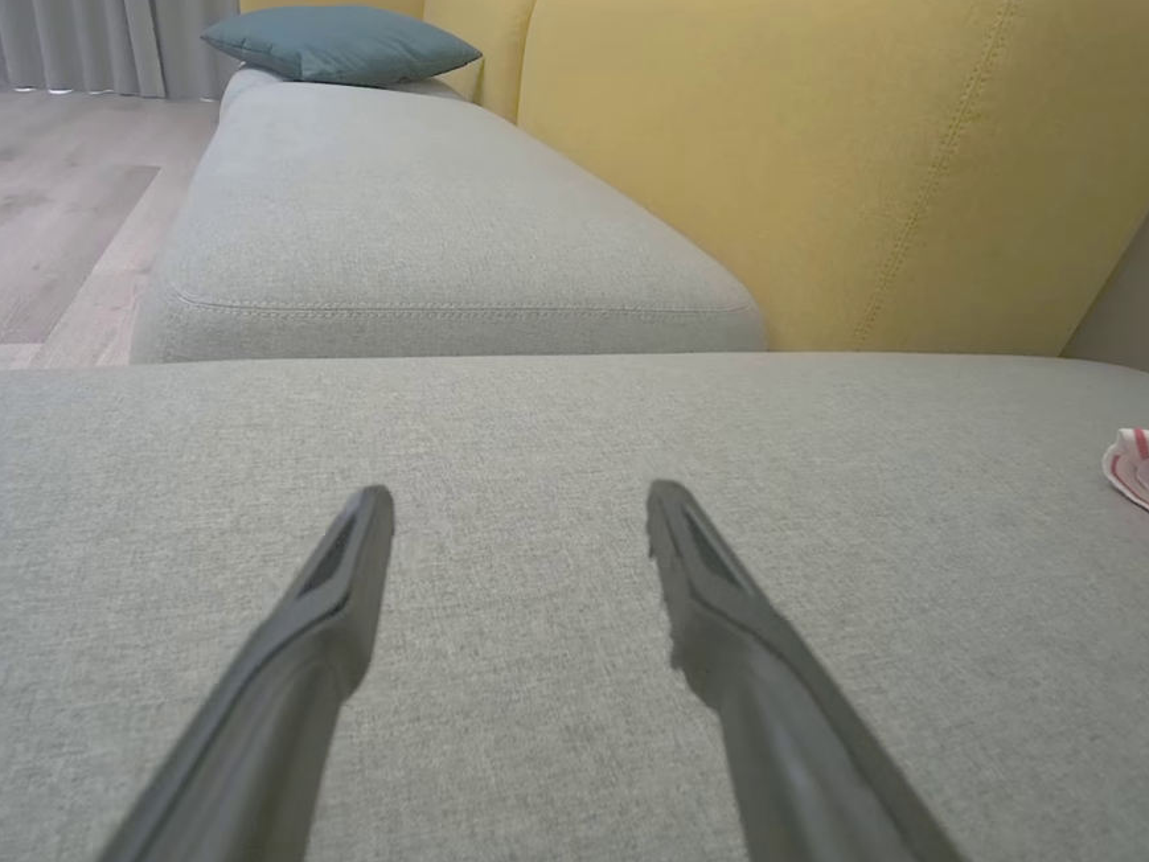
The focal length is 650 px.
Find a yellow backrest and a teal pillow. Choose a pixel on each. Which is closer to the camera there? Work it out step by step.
Yellow backrest: at (894, 113), depth ≈ 52.4 cm
Teal pillow: at (319, 44), depth ≈ 134.5 cm
Depths: 52.4 < 134.5
Closer to the camera: yellow backrest
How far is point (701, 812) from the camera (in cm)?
15.1
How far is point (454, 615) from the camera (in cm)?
19.0
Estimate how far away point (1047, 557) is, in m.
0.24
